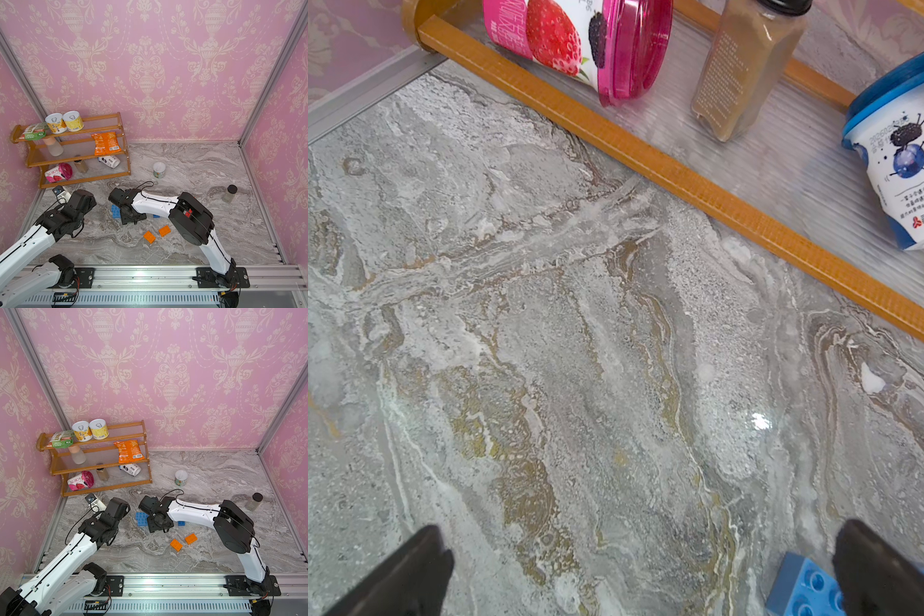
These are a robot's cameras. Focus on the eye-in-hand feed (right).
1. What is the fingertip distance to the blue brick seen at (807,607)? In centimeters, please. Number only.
16.7
